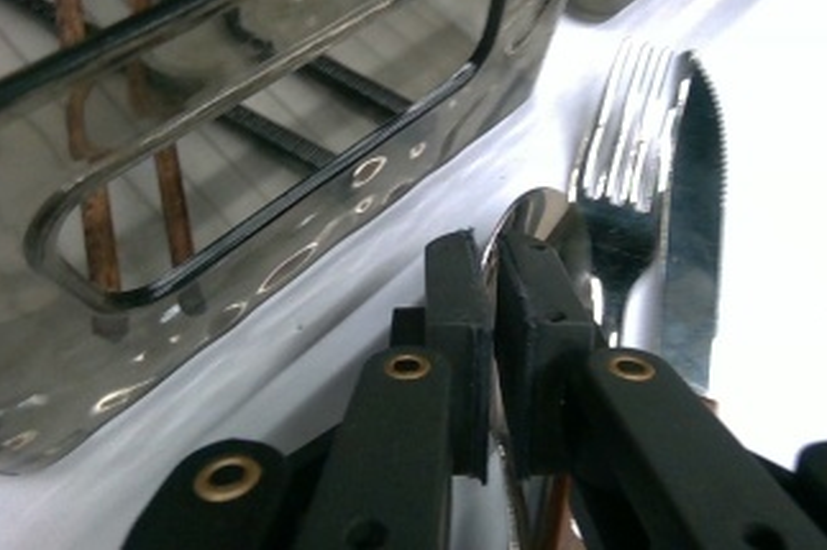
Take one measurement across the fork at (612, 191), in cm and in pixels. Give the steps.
True size ~ 2.3 cm
Edge pixels: (569, 184), (660, 199)
Apparent size = sqrt((660 - 569)**2 + (199 - 184)**2) = 92 px
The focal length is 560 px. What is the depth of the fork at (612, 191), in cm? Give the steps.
Depth = focal length * true size / apparent size = 560 * 2.3 / 92 = 14.0 cm
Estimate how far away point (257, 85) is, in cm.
7.1
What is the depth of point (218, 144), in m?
0.139
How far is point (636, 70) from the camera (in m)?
0.165
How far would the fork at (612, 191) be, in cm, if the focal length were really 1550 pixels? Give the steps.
Depth = focal length * true size / apparent size = 1550 * 2.3 / 92 = 38.7 cm
